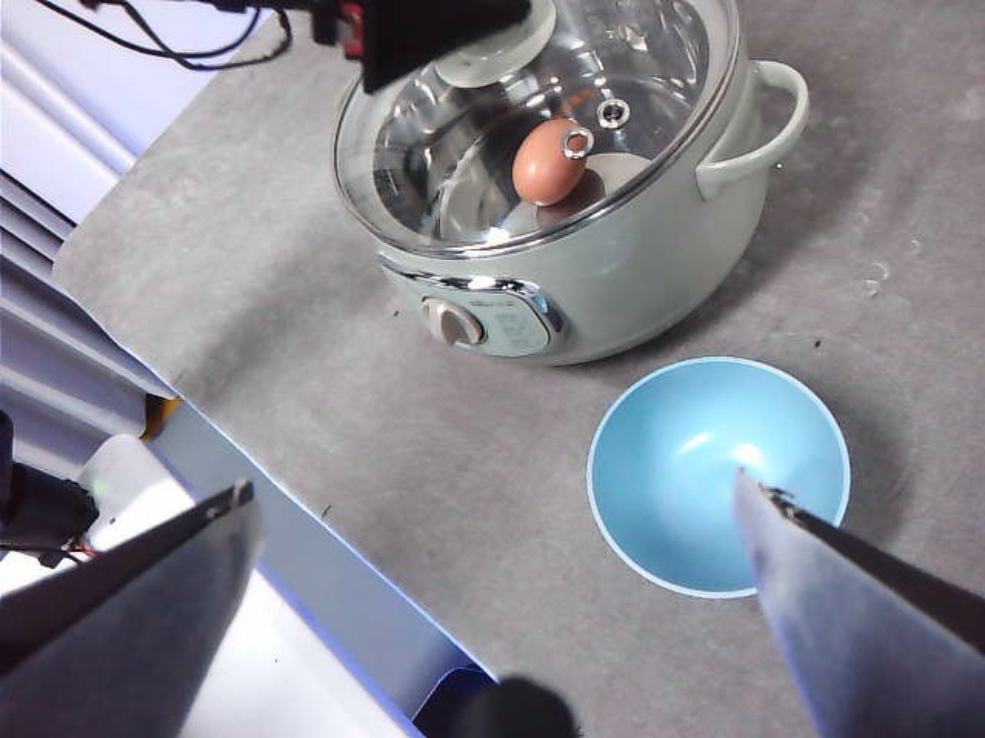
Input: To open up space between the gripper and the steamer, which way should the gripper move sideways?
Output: left
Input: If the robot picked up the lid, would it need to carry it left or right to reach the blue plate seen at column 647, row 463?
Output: right
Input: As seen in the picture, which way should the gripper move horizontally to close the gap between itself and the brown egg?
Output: right
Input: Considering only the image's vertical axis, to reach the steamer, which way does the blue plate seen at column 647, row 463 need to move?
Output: up
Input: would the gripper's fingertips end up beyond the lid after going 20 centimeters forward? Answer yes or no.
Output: no
